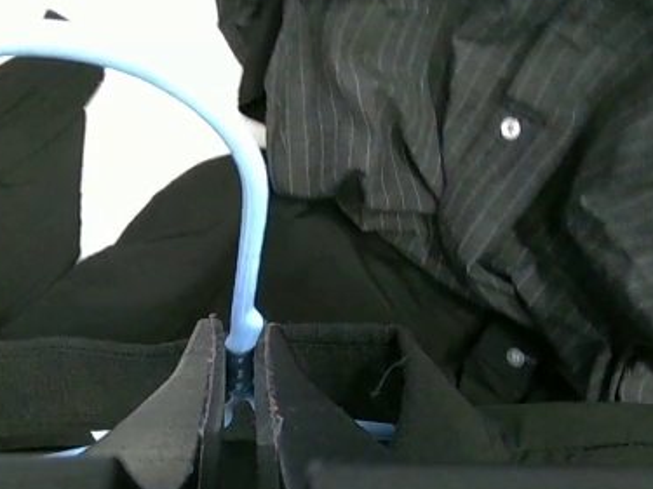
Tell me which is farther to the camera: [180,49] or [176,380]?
[180,49]

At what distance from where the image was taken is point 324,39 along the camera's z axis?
428mm

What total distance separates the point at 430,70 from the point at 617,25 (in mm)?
110

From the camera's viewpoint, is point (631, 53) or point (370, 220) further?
point (370, 220)

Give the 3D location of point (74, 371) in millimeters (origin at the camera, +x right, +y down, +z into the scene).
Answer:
(-71, 36, 184)

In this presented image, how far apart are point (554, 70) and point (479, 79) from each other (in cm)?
4.4

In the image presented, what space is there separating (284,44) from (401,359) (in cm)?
30.3

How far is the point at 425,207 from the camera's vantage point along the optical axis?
469mm

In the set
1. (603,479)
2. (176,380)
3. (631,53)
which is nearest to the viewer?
(603,479)

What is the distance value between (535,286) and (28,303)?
12.67 inches

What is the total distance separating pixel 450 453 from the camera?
0.16 metres

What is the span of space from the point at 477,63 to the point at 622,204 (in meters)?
0.12

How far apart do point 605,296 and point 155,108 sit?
0.33 m

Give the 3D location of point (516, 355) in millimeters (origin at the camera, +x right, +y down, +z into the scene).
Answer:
(127, 75, 471)

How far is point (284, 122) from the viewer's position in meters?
0.45

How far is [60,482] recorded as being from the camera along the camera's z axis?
3.9 centimetres

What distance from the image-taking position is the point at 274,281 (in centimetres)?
45.8

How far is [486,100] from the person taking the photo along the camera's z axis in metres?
0.44

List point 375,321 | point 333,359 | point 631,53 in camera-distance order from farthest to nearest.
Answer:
point 375,321 > point 631,53 > point 333,359

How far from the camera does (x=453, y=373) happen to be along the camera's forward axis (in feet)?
1.53

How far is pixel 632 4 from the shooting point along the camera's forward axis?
37.9cm

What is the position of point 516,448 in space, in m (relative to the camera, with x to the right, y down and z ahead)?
(0.048, 0.052, 0.179)

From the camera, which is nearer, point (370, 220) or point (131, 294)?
point (131, 294)
